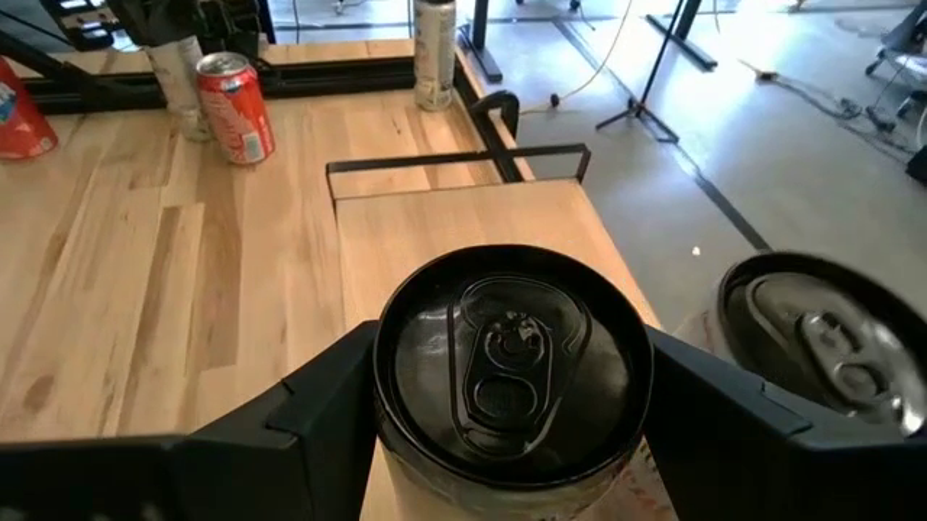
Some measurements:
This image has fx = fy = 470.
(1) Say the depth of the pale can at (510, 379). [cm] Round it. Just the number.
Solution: 9
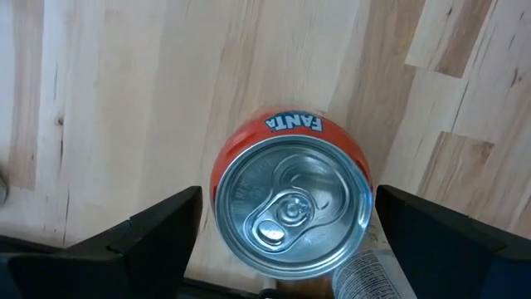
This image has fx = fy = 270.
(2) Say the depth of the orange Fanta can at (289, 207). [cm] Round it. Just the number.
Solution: 9
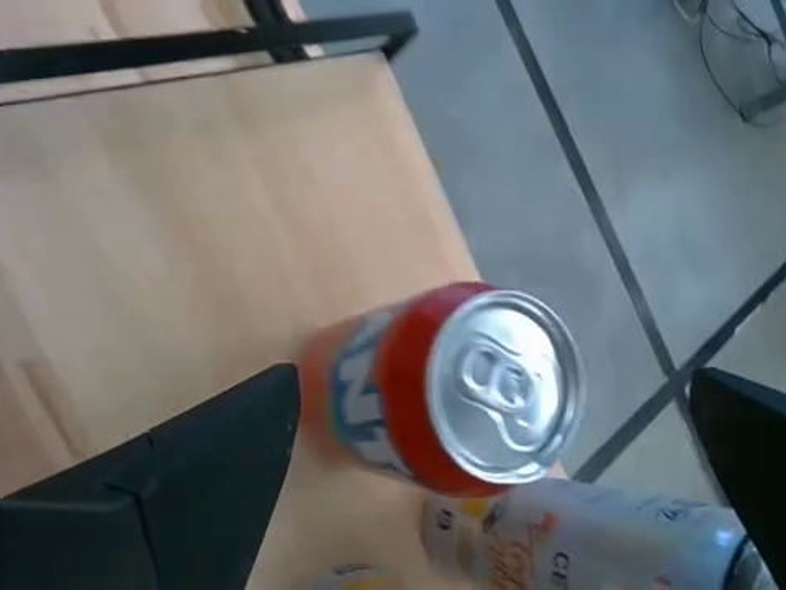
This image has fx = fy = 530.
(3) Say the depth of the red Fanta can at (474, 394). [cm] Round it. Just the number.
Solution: 14
